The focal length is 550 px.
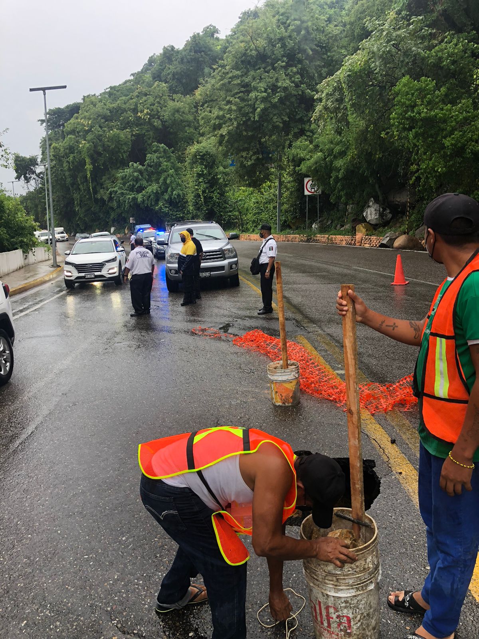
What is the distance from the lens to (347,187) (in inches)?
1249

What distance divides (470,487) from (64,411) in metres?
4.54

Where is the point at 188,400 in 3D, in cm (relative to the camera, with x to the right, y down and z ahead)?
(-54, 86, 582)

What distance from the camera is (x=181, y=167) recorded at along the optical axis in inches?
2308

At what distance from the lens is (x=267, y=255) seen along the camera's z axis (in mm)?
10391

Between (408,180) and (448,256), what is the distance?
1119 inches

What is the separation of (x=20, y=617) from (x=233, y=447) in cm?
151

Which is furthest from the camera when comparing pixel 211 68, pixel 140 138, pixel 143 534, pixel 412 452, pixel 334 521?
pixel 211 68

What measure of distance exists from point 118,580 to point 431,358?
2.01 m

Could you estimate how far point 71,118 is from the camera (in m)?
76.8

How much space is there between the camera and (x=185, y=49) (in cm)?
7356

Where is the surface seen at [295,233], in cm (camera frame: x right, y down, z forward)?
(404, -623, 3981)

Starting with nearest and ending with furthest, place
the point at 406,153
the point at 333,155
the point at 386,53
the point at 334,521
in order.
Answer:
1. the point at 334,521
2. the point at 386,53
3. the point at 406,153
4. the point at 333,155

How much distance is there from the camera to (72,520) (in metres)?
3.56

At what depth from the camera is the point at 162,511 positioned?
2.39 metres

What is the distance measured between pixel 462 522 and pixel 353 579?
50cm

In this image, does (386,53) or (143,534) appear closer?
(143,534)

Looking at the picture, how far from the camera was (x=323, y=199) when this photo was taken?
3906 centimetres

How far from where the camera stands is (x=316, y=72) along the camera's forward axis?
3117 cm

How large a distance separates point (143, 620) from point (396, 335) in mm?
1862

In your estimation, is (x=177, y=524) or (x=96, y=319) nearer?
(x=177, y=524)

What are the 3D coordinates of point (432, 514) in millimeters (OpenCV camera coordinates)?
(855, 866, 2451)
